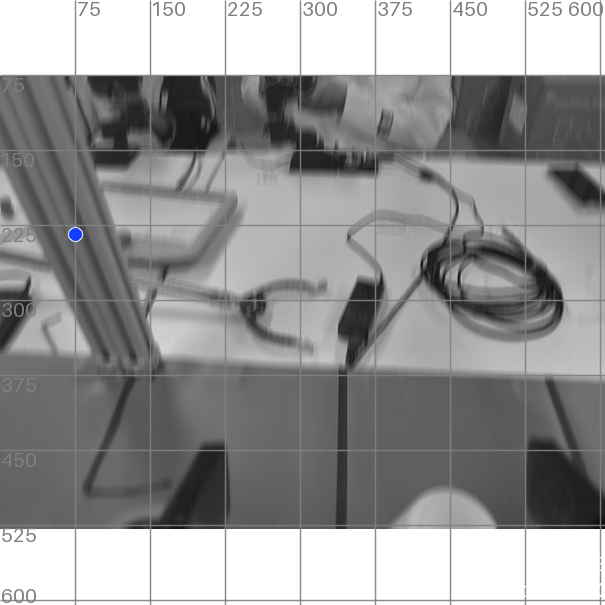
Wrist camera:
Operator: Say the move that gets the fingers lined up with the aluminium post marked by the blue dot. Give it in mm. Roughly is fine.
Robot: 243 mm to the left and 65 mm up, then it's aligned.
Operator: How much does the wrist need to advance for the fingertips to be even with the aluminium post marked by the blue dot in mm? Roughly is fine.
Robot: 275 mm or so.
